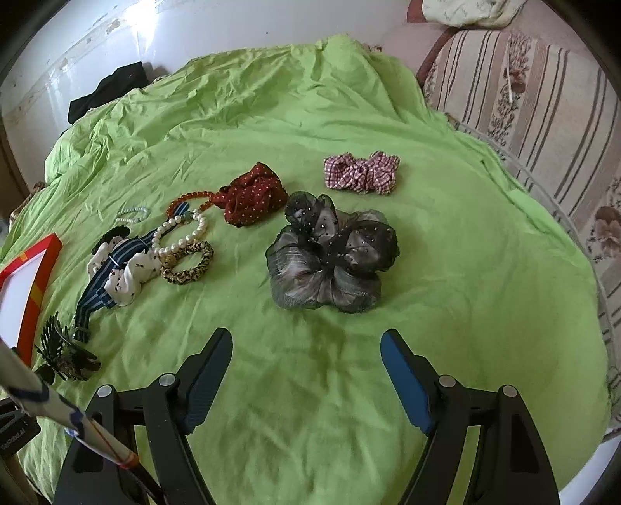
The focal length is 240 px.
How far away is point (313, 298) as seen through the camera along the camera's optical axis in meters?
0.16

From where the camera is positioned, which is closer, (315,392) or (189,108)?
(315,392)

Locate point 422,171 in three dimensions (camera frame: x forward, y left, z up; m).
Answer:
(0.273, -0.155, 0.129)

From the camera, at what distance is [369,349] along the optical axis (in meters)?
0.15

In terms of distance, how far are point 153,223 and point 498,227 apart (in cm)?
42.6

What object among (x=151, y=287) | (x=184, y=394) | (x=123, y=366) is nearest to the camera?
(x=184, y=394)

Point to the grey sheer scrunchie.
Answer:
(330, 264)

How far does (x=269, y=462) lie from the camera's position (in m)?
0.10

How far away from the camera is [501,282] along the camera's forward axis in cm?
16.8

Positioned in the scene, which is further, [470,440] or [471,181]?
[471,181]

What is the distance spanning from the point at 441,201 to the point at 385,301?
15.3 centimetres

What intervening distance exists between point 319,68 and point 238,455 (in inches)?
23.04

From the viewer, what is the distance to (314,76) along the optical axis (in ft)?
1.20

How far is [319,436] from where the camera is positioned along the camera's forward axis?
11.5cm

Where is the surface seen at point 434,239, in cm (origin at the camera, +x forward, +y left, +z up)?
(20.6, -12.4, 2.7)

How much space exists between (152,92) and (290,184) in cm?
48.3

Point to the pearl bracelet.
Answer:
(183,237)

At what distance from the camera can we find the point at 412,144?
31.3 centimetres

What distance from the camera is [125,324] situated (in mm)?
168
